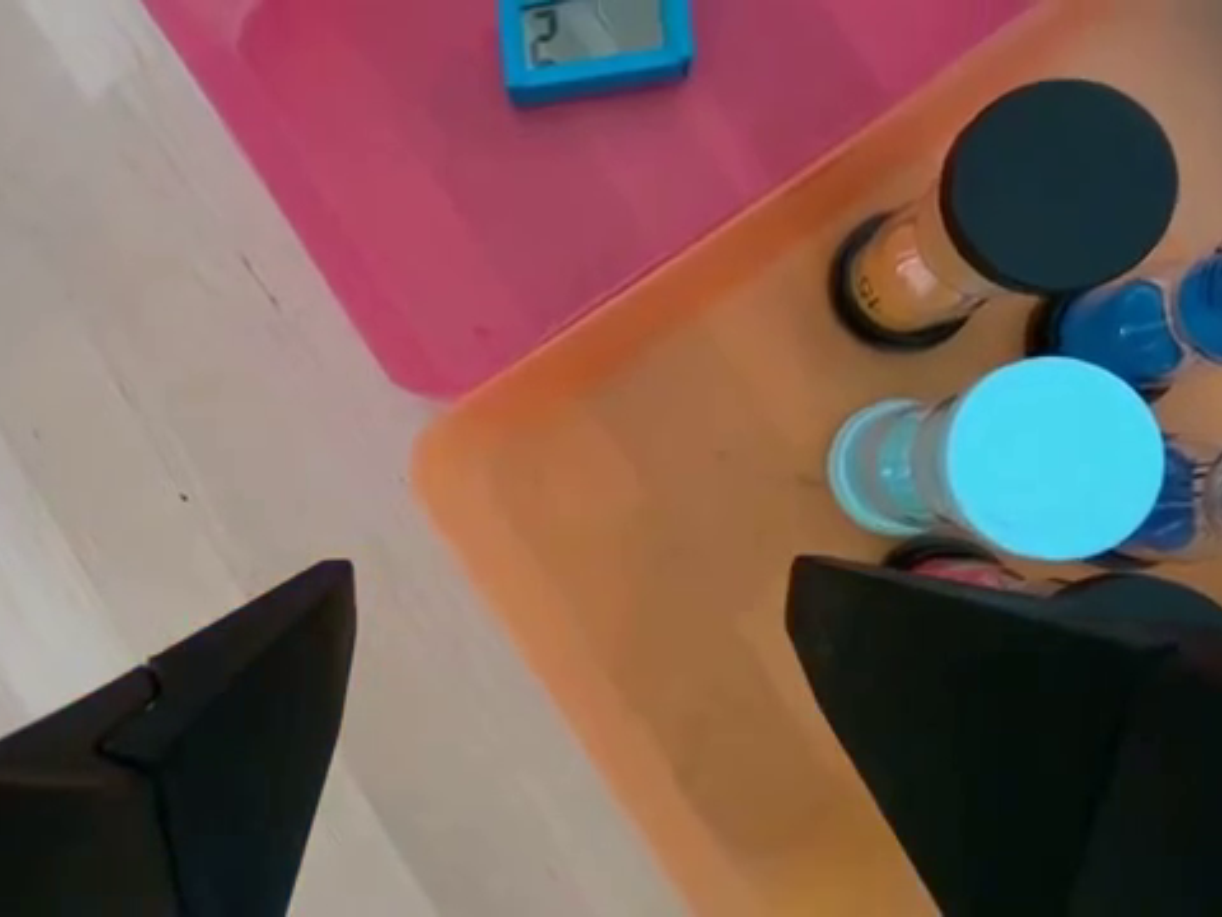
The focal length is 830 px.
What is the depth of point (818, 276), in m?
0.278
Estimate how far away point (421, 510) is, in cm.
29.2
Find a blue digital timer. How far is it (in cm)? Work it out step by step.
Pixel: (586, 47)
Endpoints: (502, 53), (691, 53)
Size in pixels = 691 − 502 = 189 px
Actual size ≈ 6.3 cm
Distance from the camera = focal length × actual size ÷ size in pixels = 830 × 6.3 ÷ 189 = 27.7 cm
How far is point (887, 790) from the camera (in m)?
0.087
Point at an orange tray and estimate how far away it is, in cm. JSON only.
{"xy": [619, 472], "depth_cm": 28.4}
